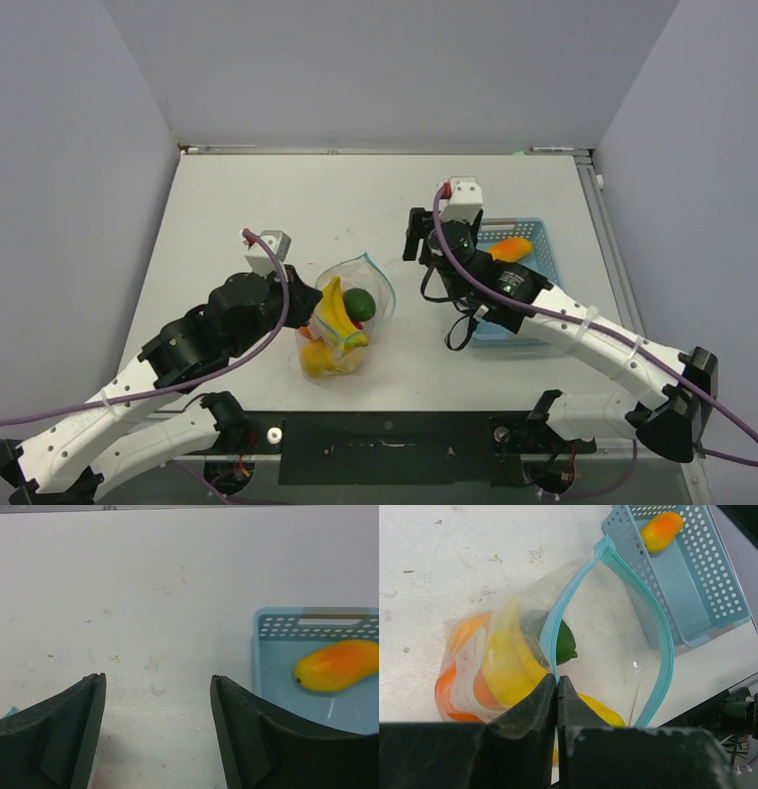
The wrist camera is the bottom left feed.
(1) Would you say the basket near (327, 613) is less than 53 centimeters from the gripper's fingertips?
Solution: Yes.
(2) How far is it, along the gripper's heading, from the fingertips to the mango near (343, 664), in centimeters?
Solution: ~11.4 centimeters.
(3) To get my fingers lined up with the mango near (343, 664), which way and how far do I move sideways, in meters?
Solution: 0.242 meters to the right.
